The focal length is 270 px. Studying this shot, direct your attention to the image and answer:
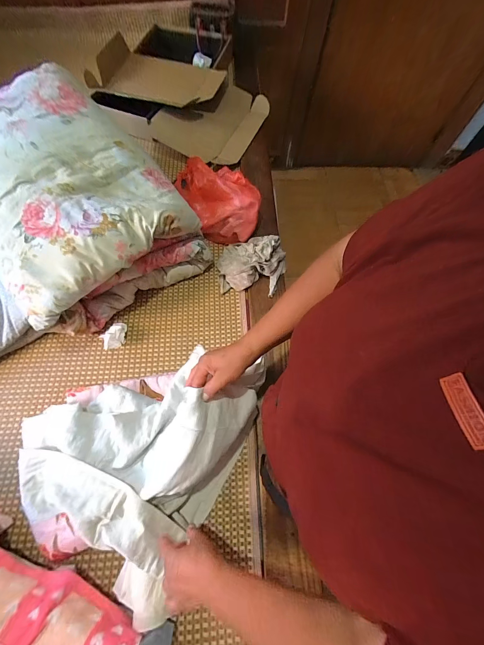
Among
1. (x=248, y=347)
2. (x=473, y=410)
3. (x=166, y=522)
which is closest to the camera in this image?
(x=473, y=410)

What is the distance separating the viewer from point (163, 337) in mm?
706

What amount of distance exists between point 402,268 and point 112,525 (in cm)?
57.8

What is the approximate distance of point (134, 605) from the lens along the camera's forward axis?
461 mm

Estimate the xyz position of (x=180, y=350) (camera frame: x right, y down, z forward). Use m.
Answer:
(-0.155, 0.072, 0.695)

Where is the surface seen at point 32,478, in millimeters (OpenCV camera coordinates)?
(-406, 302, 529)

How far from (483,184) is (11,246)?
2.336 ft

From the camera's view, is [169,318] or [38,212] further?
[169,318]

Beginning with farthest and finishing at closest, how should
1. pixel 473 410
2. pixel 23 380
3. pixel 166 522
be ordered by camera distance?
1. pixel 23 380
2. pixel 166 522
3. pixel 473 410

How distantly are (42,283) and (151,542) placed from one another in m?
0.517

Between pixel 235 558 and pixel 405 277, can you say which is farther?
pixel 235 558

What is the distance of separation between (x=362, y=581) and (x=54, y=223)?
27.15 inches

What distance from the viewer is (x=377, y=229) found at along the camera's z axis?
279 millimetres

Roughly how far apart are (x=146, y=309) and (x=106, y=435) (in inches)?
12.60

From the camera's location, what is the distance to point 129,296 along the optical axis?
0.700 meters

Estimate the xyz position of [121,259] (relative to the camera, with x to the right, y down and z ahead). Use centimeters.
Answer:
(-25.6, -13.4, 57.9)

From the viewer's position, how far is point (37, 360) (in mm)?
674

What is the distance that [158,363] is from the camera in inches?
26.76

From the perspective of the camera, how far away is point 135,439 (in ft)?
1.714

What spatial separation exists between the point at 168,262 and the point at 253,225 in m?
0.275

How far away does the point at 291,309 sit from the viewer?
1.321ft

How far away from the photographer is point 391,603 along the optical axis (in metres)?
0.178

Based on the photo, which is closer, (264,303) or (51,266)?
(51,266)
